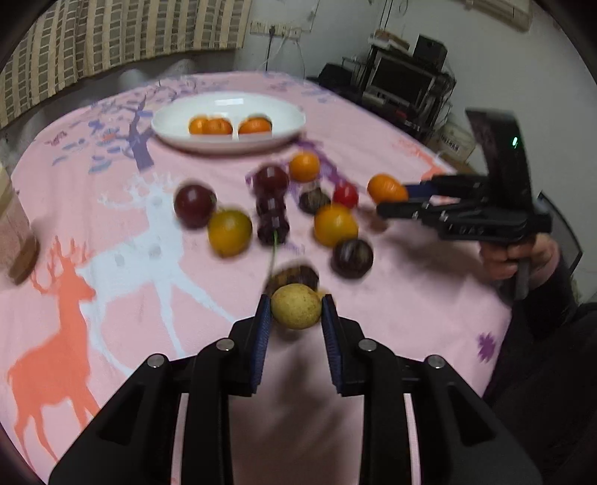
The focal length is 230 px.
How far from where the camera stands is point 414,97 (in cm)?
112.2

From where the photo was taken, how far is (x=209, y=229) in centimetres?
17.1

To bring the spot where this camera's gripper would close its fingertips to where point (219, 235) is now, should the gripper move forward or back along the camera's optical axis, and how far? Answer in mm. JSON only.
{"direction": "forward", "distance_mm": 36}

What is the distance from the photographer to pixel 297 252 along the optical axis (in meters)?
0.201

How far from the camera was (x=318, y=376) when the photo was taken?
0.447 feet

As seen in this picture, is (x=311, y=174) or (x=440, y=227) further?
(x=311, y=174)

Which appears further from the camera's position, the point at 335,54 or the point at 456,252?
the point at 335,54

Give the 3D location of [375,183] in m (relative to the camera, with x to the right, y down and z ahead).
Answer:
(0.079, -0.062, 0.212)

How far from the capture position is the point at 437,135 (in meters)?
1.161

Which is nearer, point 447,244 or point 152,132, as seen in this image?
point 447,244

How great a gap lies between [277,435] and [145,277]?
5.89 inches

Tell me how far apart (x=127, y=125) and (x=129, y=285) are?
354 mm

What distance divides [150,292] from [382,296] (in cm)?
19.0

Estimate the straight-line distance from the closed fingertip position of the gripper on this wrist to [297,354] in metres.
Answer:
0.042

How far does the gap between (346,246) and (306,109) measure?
16.28 inches

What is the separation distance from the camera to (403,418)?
40 millimetres

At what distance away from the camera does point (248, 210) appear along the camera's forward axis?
0.735ft

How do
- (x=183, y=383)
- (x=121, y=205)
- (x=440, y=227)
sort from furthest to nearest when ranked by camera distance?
(x=121, y=205) > (x=440, y=227) > (x=183, y=383)

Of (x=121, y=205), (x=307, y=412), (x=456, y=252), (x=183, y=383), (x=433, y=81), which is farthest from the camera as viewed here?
(x=433, y=81)

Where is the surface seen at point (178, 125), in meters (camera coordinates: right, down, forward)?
(-0.196, -0.200, 0.309)

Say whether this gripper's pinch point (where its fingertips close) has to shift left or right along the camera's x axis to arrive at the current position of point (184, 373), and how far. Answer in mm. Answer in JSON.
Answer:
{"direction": "left", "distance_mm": 38}

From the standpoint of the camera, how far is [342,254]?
18.2 cm

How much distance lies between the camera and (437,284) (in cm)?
20.4

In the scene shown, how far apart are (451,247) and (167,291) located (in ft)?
1.034

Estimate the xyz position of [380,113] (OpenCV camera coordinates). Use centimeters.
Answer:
(44.2, -68.5, 99.5)

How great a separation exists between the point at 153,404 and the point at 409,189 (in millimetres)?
264

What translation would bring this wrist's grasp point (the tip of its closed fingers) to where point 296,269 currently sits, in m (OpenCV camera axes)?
(0.001, -0.019, 0.022)
